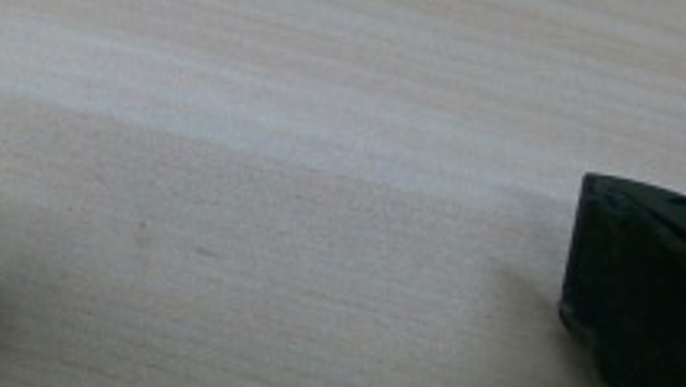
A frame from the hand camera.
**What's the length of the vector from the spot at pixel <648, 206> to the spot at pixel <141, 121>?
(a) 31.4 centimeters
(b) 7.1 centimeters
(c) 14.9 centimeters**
b

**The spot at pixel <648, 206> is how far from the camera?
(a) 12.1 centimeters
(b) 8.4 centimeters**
b

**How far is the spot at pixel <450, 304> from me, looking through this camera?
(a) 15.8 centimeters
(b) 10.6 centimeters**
b

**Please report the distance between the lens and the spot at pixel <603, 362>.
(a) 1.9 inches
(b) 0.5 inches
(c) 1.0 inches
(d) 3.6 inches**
d

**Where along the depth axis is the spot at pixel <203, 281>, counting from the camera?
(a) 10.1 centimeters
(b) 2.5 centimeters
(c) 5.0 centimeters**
a

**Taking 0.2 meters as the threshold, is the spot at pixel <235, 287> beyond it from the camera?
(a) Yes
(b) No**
b

